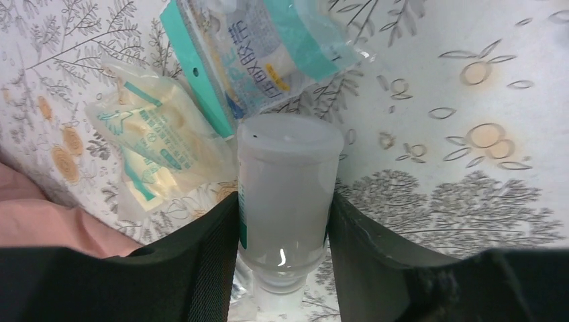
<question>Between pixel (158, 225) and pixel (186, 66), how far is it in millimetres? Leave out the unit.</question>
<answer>141</answer>
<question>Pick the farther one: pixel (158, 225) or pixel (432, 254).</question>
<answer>pixel (158, 225)</answer>
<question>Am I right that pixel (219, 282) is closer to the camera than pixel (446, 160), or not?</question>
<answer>yes</answer>
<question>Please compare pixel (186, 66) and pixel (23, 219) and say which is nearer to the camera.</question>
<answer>pixel (186, 66)</answer>
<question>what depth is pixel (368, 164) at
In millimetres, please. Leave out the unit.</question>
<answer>136</answer>
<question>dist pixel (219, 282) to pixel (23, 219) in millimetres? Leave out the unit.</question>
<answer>286</answer>
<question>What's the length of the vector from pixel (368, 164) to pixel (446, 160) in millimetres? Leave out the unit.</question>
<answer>32</answer>
